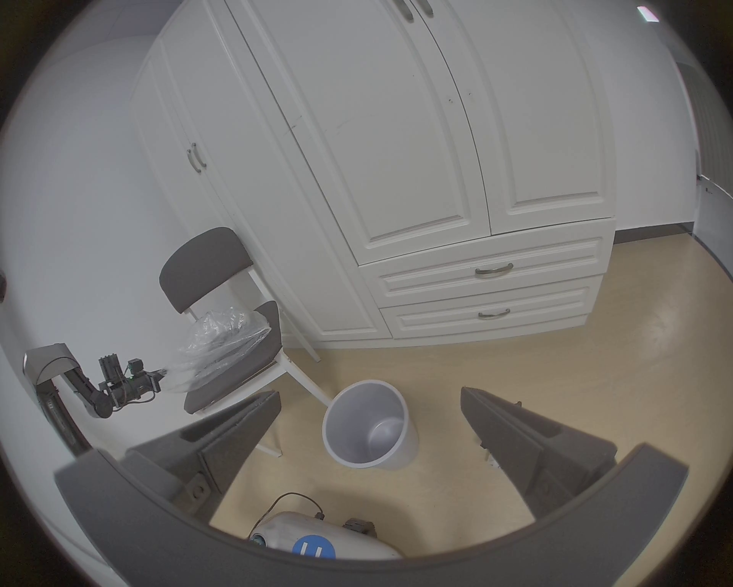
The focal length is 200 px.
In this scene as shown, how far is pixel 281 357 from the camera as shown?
1.636 ft

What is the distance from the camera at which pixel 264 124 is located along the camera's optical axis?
0.398m

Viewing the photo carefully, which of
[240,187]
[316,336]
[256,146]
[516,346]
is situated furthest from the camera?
[316,336]

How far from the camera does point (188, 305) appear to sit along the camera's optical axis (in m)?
0.618

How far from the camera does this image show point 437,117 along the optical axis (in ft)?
1.061

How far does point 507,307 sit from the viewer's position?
0.574m

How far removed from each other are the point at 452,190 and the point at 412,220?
127 mm

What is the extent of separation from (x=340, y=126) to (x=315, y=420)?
3.268 feet

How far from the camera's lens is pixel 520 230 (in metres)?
0.423

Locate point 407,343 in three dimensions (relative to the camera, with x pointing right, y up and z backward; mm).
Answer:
(180, -212, -834)

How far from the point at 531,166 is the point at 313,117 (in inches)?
20.85

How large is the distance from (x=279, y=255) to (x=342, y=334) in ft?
1.465

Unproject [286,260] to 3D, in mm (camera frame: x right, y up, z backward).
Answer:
(-299, 124, -701)

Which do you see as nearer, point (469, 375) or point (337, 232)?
point (337, 232)

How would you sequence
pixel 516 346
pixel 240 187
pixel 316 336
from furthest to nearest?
pixel 316 336 > pixel 516 346 > pixel 240 187

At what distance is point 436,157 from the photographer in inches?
15.02

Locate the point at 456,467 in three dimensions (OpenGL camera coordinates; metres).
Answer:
(0.255, -0.493, -0.422)

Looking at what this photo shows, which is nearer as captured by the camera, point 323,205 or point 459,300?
point 323,205

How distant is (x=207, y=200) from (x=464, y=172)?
34.82 inches

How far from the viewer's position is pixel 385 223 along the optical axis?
0.520 meters

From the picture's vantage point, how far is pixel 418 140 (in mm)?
366

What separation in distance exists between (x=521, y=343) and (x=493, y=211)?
519 millimetres

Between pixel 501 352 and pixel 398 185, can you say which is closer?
pixel 398 185
